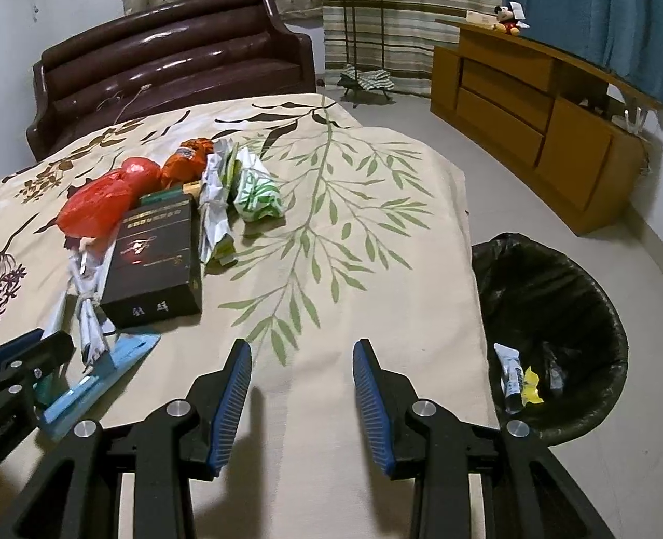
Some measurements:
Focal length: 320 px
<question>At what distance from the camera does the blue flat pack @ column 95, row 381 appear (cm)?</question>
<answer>11.5 cm</answer>
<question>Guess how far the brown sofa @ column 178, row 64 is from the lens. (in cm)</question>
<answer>168.9 cm</answer>
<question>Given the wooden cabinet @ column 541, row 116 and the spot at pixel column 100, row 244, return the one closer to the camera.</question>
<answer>the spot at pixel column 100, row 244</answer>
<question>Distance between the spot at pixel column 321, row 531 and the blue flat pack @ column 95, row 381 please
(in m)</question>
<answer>0.120 m</answer>
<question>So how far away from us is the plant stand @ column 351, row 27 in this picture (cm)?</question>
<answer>185.8 cm</answer>
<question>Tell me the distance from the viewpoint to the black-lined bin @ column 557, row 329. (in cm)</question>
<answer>33.2 cm</answer>
